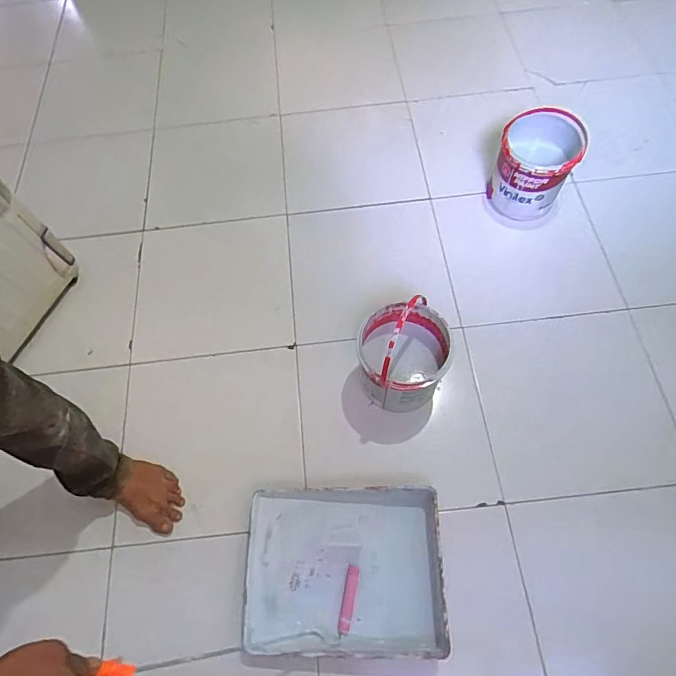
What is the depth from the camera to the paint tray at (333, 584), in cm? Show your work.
Edge pixels: (244, 578), (444, 578)
Real size parallel to the image plane ≈ 38.0 cm
Size in pixels = 444 - 244 = 200 px
Focal length ≈ 460 px
Depth = focal length · real size / size in pixels = 460 · 38.0 / 200 = 87.4 cm
